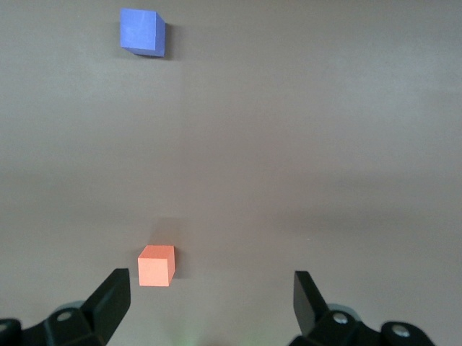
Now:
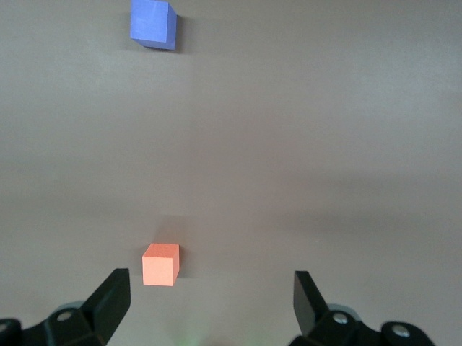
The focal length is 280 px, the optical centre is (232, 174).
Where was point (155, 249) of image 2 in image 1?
[151, 251]
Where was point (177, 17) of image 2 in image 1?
[165, 25]
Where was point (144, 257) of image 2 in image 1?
[140, 259]
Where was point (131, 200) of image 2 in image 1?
[125, 203]
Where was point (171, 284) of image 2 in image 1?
[167, 284]
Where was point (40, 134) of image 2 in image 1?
[35, 141]
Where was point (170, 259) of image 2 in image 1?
[165, 260]
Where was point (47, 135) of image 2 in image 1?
[42, 142]
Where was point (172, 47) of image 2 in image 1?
[162, 54]
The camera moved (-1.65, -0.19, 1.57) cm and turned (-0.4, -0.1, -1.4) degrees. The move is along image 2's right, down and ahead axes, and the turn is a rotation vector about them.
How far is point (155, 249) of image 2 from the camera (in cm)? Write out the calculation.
Match in image 1: (151, 251)
Lens distortion: small
Without the rotation = (151, 251) rotated by (0.4, 0.1, 1.4) degrees = (150, 247)
Shift in x = 150 - 155 = -5 px, too small to triangulate
Depth ~ 57.7 cm
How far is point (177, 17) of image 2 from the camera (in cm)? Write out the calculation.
Match in image 1: (165, 25)
Lens distortion: small
Without the rotation = (165, 25) rotated by (0.4, 0.1, 1.4) degrees = (169, 21)
Shift in x = 169 - 177 = -8 px, too small to triangulate
Depth ~ 50.0 cm
